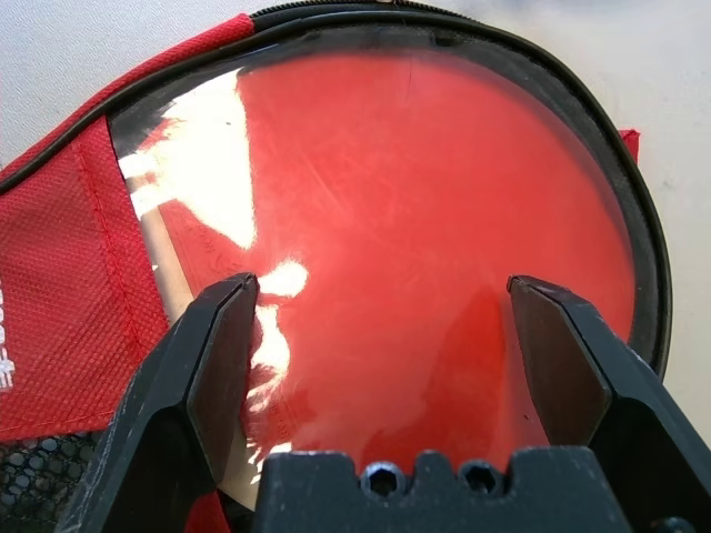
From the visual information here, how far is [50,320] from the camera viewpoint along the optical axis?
112mm

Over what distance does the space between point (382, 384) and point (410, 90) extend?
10.2 centimetres

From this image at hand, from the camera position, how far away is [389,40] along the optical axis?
15.8 cm

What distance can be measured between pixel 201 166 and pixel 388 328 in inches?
2.96

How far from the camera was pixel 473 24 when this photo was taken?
0.532ft

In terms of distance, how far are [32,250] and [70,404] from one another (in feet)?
0.143

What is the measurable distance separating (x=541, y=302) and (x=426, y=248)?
0.042 metres

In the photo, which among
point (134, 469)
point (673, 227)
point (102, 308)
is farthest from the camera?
point (673, 227)

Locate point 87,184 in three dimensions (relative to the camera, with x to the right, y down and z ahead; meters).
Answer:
(-0.074, -0.023, 0.123)

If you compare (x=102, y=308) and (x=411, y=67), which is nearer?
(x=102, y=308)

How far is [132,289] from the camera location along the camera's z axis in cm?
11.6

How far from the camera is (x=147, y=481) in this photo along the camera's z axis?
67 millimetres

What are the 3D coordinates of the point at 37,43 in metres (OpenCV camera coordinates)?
(-0.105, -0.075, 0.146)

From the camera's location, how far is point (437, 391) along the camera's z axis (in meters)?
0.127

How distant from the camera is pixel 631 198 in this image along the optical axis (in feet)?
0.513

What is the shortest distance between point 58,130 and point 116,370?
0.235ft

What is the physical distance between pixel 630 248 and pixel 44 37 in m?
0.213

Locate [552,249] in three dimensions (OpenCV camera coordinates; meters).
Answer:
(0.069, -0.006, 0.147)

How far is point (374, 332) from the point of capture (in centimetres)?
12.9

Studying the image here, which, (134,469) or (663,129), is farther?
(663,129)

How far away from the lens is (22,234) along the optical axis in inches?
4.64

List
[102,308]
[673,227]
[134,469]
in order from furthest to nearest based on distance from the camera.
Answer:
[673,227] → [102,308] → [134,469]
